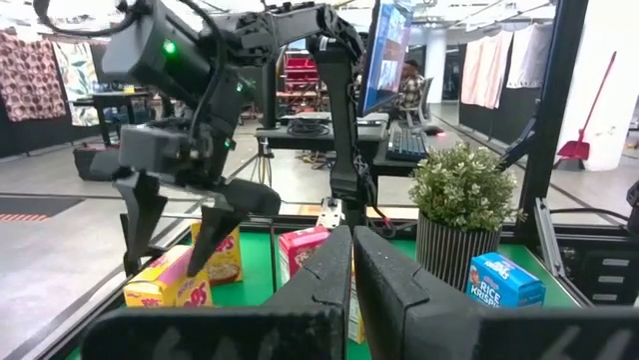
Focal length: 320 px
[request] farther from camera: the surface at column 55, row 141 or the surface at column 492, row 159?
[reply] The surface at column 55, row 141, by depth.
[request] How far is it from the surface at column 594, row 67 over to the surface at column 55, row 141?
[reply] 23.8 feet
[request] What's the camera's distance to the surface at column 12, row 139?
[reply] I'd say 15.0 feet.
